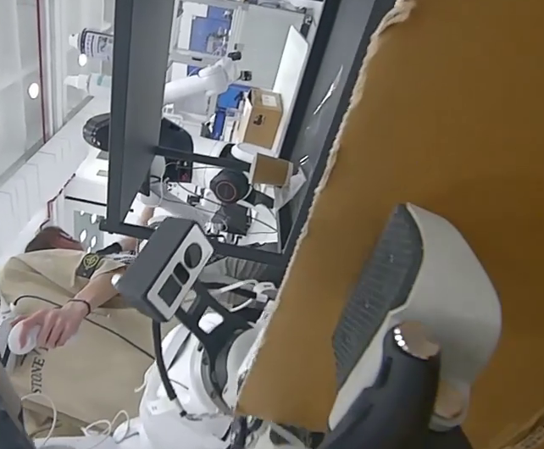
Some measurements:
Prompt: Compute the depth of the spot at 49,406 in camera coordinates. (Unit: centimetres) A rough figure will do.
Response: 76cm

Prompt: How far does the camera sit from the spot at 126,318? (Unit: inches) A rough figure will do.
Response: 34in

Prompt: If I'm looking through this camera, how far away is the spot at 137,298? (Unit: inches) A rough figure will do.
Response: 10in

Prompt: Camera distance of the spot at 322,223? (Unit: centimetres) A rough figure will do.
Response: 13cm

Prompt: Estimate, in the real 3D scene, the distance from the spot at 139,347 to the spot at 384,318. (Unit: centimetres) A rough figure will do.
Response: 84cm

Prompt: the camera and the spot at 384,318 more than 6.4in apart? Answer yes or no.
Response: no

